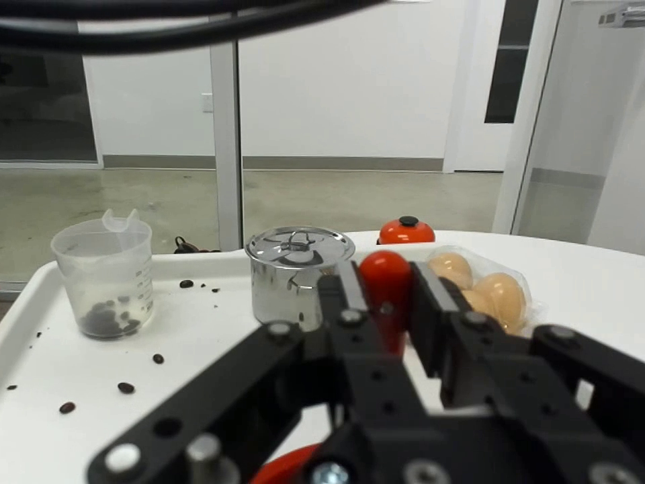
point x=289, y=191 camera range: 2.994 m
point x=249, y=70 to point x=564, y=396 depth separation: 2.946 m
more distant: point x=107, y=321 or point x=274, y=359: point x=107, y=321
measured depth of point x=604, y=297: 0.512 m
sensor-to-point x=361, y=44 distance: 3.050 m
